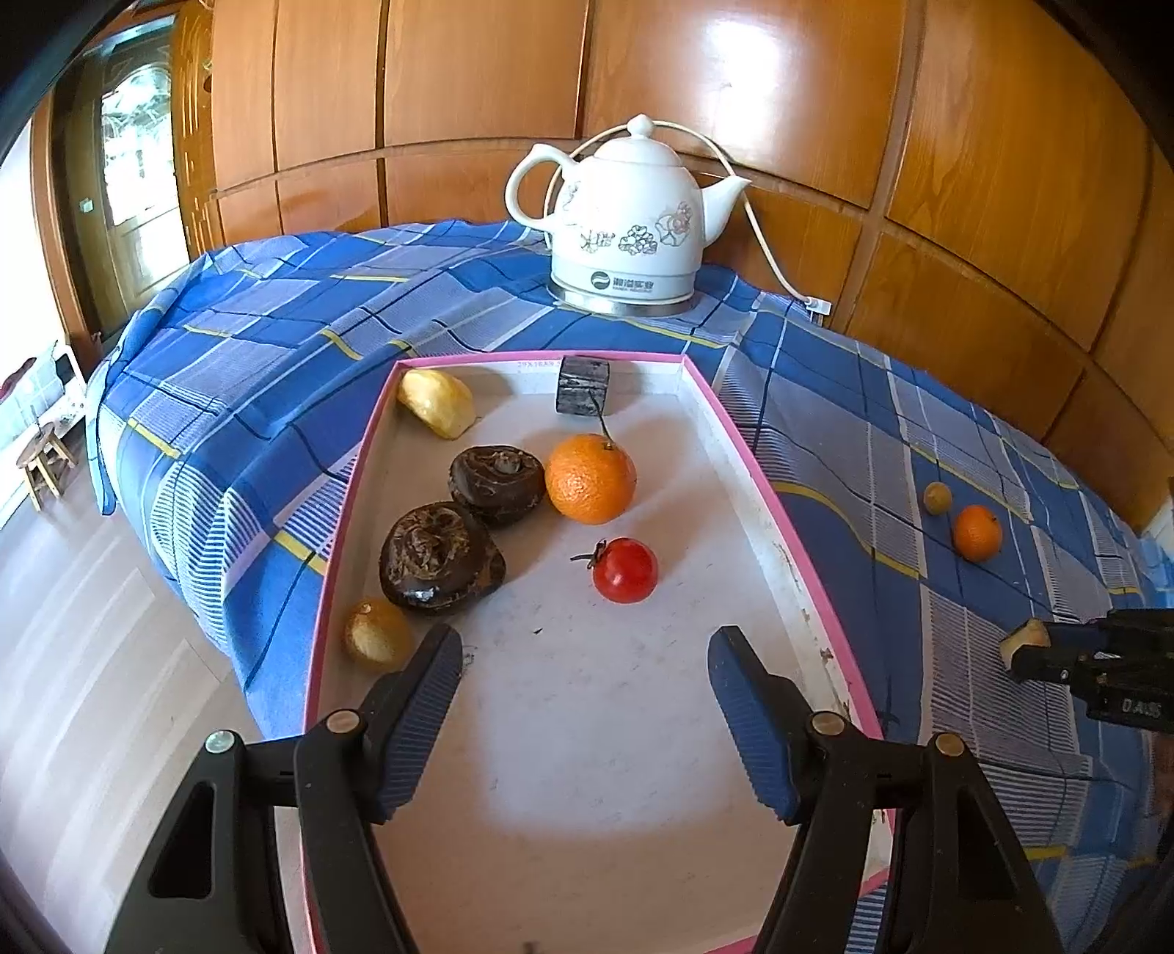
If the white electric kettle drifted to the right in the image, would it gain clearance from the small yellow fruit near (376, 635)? yes
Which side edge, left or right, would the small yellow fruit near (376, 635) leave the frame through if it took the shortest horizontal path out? left
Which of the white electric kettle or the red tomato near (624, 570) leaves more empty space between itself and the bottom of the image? the white electric kettle
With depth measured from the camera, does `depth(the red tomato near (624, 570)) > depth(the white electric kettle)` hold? no
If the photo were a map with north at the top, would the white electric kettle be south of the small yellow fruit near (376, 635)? no
